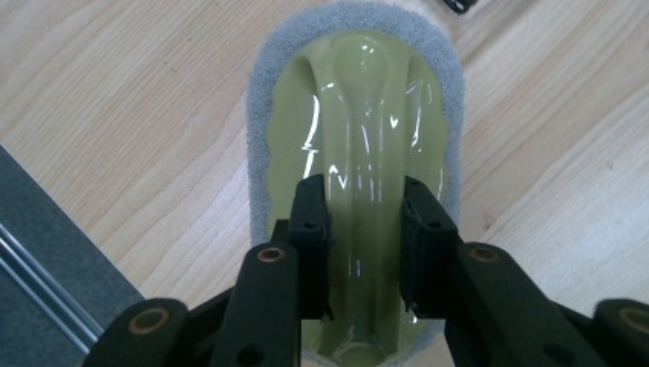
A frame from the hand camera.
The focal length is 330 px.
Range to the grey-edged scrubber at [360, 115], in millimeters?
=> 86 millimeters
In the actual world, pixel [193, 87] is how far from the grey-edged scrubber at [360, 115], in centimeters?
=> 12.7 centimeters
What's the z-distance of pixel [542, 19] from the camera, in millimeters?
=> 161 millimeters
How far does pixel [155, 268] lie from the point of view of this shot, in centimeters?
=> 18.6 centimeters
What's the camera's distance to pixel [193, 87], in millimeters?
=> 179 millimeters
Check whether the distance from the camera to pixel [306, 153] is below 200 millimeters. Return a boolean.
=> True
